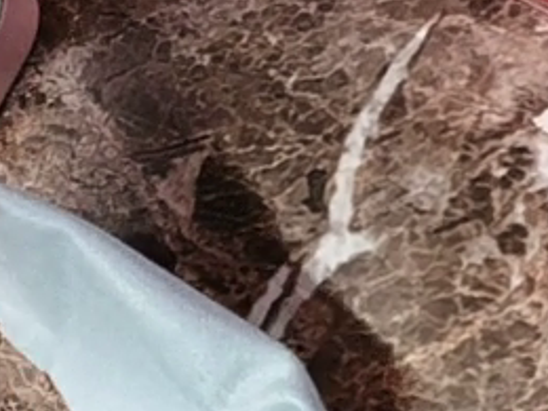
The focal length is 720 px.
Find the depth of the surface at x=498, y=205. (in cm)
Its depth is about 12.3 centimeters.

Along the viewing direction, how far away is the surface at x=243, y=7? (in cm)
Around 15.8 centimeters.

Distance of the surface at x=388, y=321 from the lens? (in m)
I'd estimate 0.130 meters.

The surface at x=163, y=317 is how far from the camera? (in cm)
The depth is 12.4 centimeters.

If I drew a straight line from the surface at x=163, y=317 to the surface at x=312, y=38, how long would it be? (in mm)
Looks like 64 millimeters.

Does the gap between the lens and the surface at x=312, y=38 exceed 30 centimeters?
no

